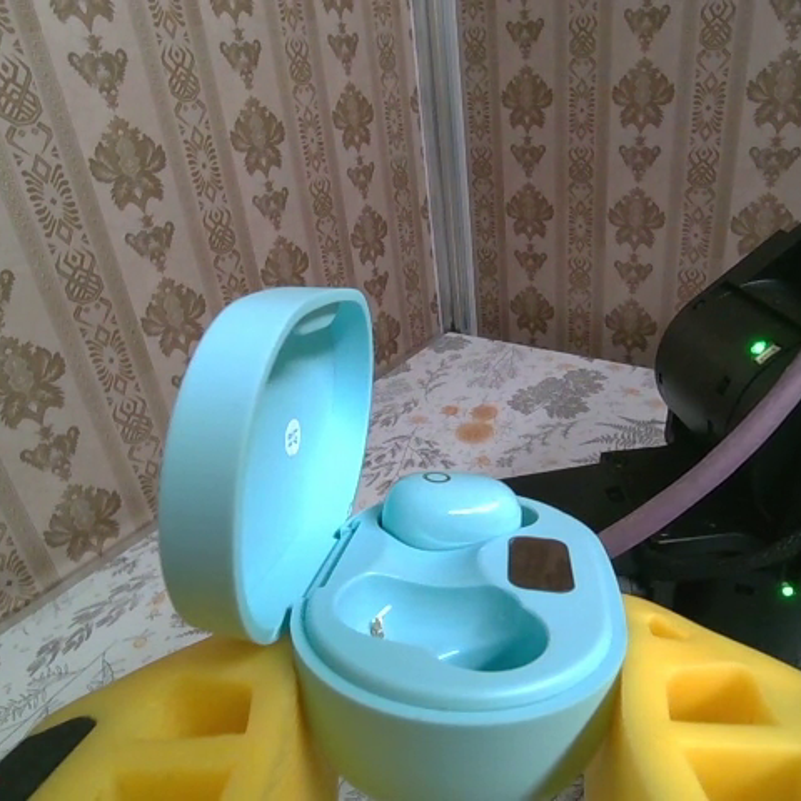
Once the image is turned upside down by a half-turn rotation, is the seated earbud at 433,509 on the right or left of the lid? left
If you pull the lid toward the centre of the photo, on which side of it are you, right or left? right
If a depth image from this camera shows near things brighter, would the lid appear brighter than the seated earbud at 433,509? yes
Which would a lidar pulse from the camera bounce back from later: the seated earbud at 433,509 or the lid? the seated earbud
